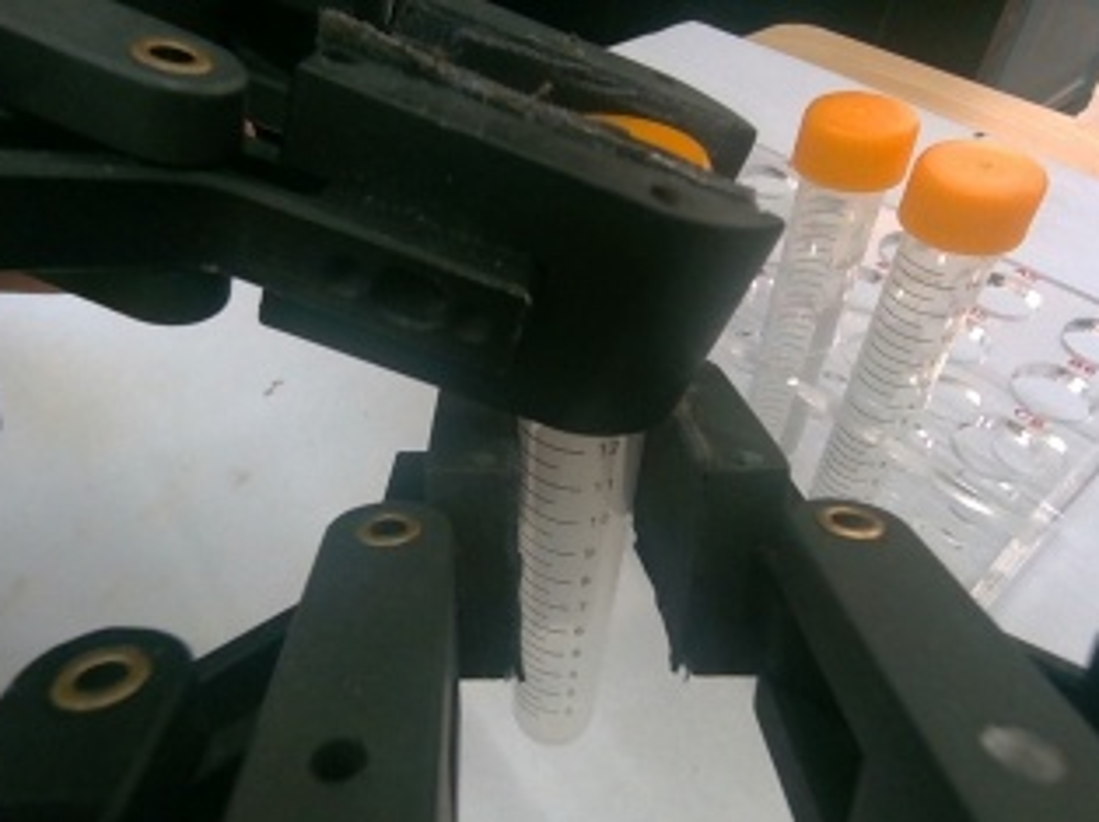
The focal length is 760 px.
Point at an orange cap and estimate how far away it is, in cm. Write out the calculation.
Pixel: (978, 183)
Opposite edges: (915, 176), (1029, 218)
Size in pixels = √((1029 − 915)² + (218 − 176)²) = 121 px
Real size ≈ 1.9 cm
Distance = focal length × real size ÷ size in pixels = 760 × 1.9 ÷ 121 = 11.9 cm
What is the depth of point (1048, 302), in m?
0.183
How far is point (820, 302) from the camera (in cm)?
16.2
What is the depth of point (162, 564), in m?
0.220
